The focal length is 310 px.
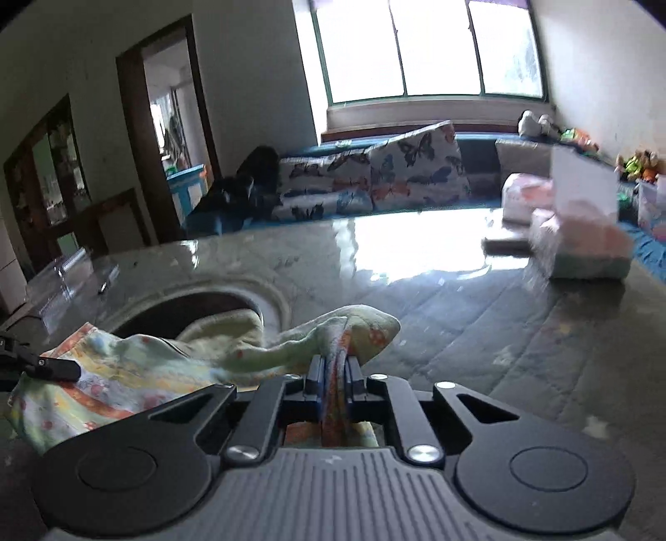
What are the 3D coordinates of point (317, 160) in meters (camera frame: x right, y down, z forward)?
(-0.089, -0.794, 1.797)

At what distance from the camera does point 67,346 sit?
20.9 cm

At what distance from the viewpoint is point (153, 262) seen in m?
0.546

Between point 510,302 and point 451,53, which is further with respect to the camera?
point 451,53

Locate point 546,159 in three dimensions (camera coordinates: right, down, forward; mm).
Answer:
(1303, -790, 1433)

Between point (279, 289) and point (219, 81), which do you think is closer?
point (279, 289)

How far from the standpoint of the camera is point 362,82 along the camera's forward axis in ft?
7.503

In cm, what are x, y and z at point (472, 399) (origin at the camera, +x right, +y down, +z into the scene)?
(4.0, 3.2, 7.9)

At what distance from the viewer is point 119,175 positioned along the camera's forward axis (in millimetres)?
2251

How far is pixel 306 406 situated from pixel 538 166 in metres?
2.019

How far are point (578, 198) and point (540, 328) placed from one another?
0.609 feet

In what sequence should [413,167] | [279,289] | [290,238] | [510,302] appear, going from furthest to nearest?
[413,167] > [290,238] > [279,289] > [510,302]

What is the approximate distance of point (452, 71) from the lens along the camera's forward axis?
2.070 meters

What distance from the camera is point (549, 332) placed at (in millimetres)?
217

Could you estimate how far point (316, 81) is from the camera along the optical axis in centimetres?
204.9

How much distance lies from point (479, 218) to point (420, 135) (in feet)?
4.668

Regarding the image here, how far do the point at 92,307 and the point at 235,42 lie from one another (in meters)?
2.163

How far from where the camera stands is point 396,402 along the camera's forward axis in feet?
0.262

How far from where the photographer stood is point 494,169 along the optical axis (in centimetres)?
165.4

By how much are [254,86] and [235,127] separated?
33.7 cm

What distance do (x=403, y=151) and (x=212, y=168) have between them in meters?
1.414

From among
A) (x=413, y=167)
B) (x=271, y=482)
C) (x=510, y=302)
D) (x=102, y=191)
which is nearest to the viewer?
(x=271, y=482)
